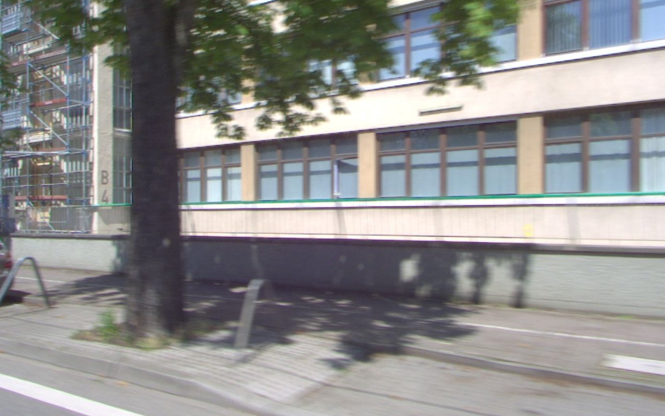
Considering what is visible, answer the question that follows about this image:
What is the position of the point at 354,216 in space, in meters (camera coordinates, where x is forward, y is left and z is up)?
(19.75, -0.82, -0.32)

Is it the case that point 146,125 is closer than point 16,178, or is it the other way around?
point 146,125

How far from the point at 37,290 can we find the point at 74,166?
15.0 meters

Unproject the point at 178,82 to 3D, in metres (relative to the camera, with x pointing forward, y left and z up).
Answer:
(6.51, 1.94, 1.52)

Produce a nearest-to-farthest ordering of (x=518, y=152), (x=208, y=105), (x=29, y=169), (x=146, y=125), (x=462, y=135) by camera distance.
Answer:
1. (x=146, y=125)
2. (x=208, y=105)
3. (x=518, y=152)
4. (x=462, y=135)
5. (x=29, y=169)

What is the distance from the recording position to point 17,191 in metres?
26.4

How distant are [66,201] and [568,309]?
23100 mm

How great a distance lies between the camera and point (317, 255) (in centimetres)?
988

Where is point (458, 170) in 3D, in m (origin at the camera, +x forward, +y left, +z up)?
(18.24, -4.42, 1.27)

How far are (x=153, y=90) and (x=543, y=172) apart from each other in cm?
1355

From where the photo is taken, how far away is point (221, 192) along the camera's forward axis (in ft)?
78.5

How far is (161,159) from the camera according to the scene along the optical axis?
243 inches

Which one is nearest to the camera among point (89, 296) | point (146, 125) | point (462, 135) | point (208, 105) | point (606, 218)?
point (146, 125)

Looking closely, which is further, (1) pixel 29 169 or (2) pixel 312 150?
(1) pixel 29 169

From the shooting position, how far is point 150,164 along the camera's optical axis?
243 inches

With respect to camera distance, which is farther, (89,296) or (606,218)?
(606,218)

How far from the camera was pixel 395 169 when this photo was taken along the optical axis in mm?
19495

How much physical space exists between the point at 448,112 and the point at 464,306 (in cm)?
1095

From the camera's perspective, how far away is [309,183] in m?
21.5

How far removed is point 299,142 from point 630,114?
12029 millimetres

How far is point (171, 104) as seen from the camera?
631 cm

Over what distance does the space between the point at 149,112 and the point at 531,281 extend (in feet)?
19.3

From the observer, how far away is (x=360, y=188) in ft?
64.6
